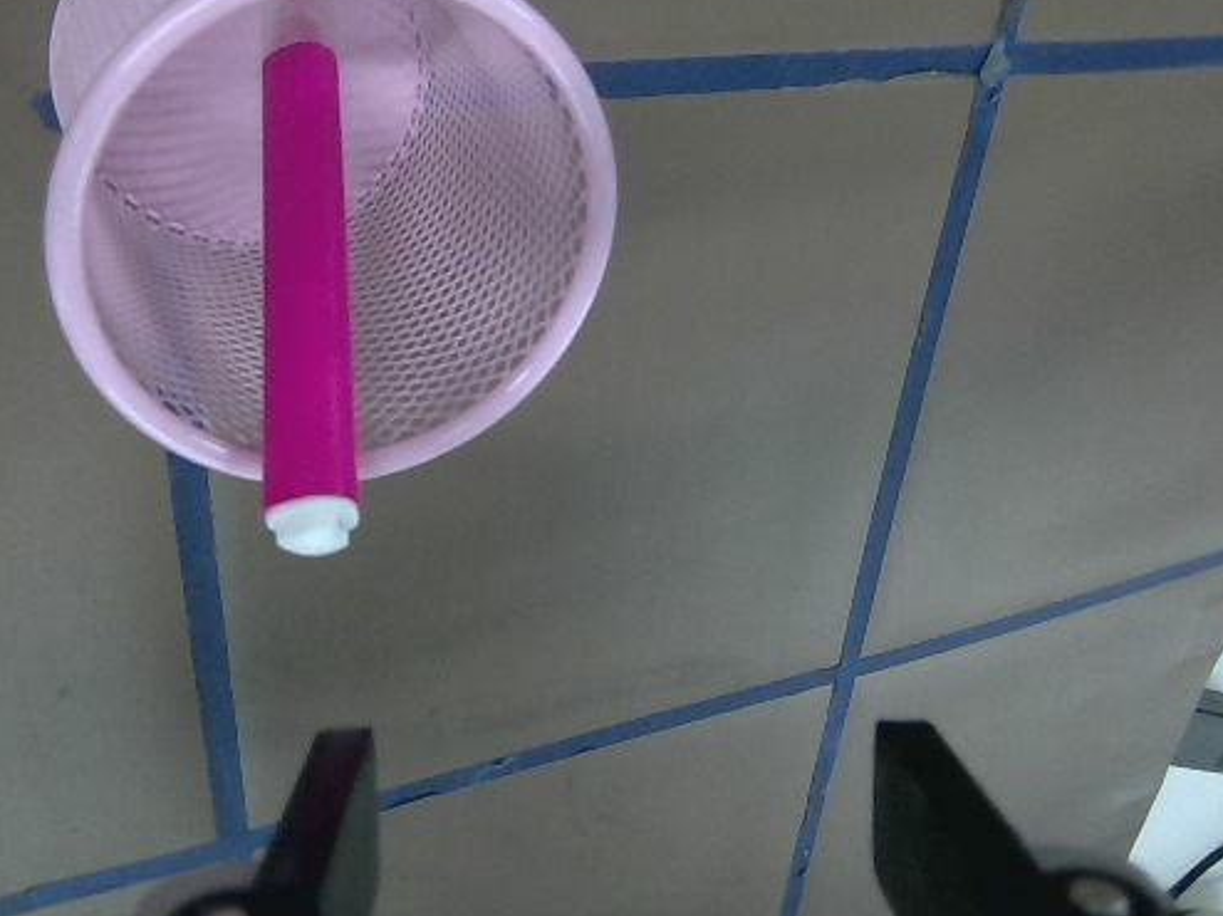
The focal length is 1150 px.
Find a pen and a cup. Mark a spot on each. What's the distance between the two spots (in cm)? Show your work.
Pen: at (303, 288), depth ≈ 19.5 cm
Cup: at (568, 241), depth ≈ 20.4 cm
Difference across the image ≈ 4.6 cm
Depth difference = 20.4 - 19.5 = 0.9 cm
Total distance = √(difference across the image² + depth difference²) = √(4.6² + 0.9²) = 4.7 cm
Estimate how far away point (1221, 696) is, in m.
0.73
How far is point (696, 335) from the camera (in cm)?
34.7
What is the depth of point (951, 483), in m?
0.43
